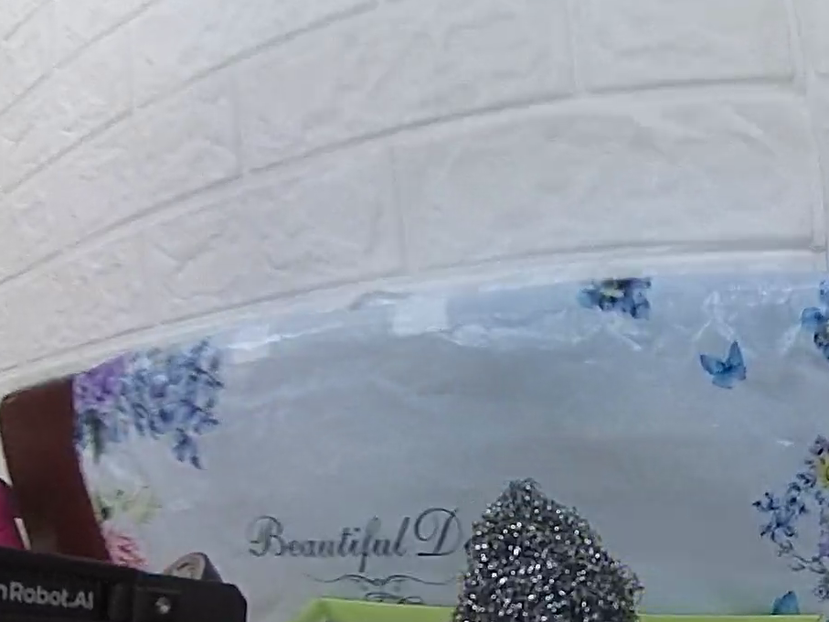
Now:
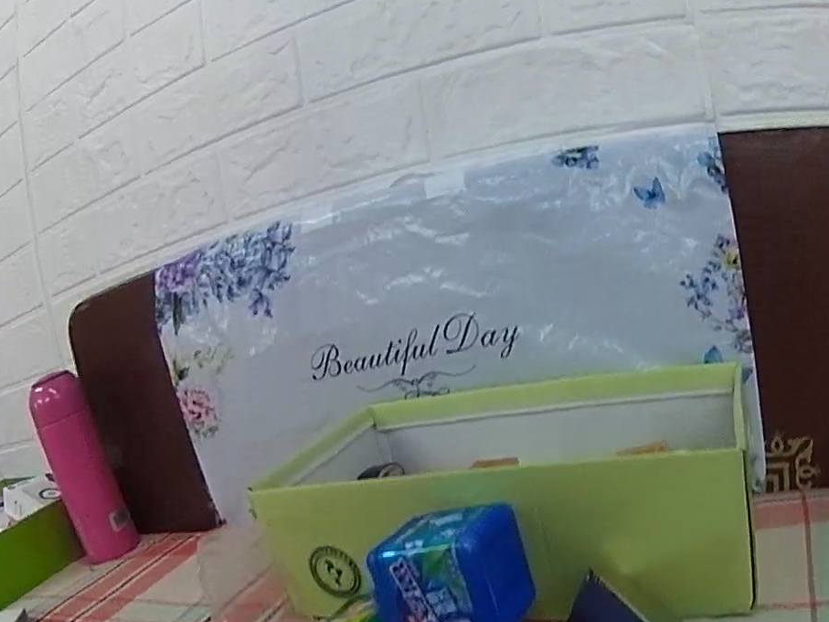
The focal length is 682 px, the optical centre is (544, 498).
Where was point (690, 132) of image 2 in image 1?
[790, 266]
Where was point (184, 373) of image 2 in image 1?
[107, 513]
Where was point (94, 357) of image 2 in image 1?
[21, 463]
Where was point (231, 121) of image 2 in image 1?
[158, 191]
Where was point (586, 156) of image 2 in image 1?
[631, 297]
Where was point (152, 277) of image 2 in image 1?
[71, 384]
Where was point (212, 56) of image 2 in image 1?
[140, 100]
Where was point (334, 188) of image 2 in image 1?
[278, 299]
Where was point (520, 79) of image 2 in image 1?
[539, 159]
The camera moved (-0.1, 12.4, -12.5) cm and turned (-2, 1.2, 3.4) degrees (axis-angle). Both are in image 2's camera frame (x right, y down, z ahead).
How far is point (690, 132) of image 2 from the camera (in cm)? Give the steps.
Match in image 1: (790, 266)
Lens distortion: too large to triangulate
Estimated depth ≈ 39.2 cm
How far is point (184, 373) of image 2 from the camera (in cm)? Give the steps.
Match in image 1: (107, 513)
Lens distortion: too large to triangulate
Estimated depth ≈ 53.4 cm
